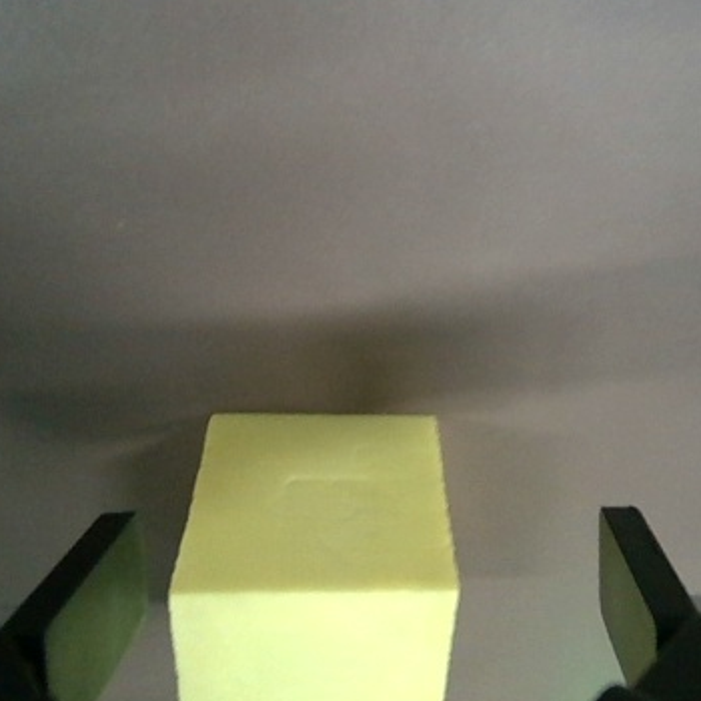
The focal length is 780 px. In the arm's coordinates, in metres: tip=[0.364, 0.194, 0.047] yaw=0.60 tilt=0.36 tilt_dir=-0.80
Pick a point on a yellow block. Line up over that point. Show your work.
Yellow block: pixel (315, 565)
Spot straight below the gripper: (370, 366)
Gap right in the image ~ -0.014 m
Gap up in the image ~ -0.016 m
Image right, in the arm's axes = (cos(yaw), sin(yaw)) = (cos(0.60), sin(0.60)) = (0.825, 0.565)
Image up, in the arm's axes = (-sin(yaw), cos(yaw)) = (-0.565, 0.825)
Move = gap right * image right + gap up * image up = -0.014 * (0.825, 0.565) + (-0.016) * (-0.565, 0.825) = (-0.003, -0.021) m
Target = tip + move = (0.364, 0.194) + (-0.003, -0.021) = (0.361, 0.173) m
Distance to move = sqrt((-0.003)**2 + (-0.021)**2) = 0.021 m
Lined up to begin with (within 0.02 m)? 0.021 >= 0.02, so no
